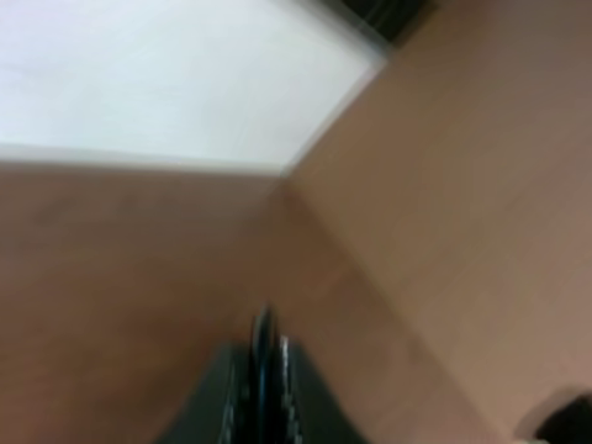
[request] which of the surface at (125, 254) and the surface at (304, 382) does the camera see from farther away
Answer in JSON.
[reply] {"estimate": "surface at (125, 254)"}
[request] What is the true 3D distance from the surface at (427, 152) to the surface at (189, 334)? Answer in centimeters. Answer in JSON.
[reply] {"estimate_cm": 68.9}
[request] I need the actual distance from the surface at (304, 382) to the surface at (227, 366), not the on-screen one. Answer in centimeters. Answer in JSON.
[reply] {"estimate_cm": 1.5}
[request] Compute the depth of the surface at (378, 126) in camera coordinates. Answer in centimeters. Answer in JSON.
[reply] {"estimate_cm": 100.0}
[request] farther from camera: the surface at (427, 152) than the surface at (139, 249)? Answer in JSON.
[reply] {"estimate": true}
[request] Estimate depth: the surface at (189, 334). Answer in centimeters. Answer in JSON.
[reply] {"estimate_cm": 51.4}
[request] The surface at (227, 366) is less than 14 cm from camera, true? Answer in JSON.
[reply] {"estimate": true}
